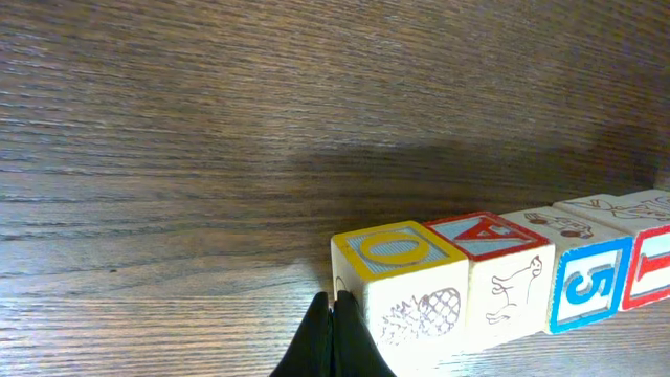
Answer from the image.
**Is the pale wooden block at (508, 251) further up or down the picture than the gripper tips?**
Up

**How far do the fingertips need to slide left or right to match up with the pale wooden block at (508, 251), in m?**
0.049 m to the right

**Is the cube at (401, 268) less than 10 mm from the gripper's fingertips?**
Nope

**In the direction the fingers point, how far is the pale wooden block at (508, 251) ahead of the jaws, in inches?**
0.3 in

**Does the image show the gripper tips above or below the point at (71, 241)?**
Below

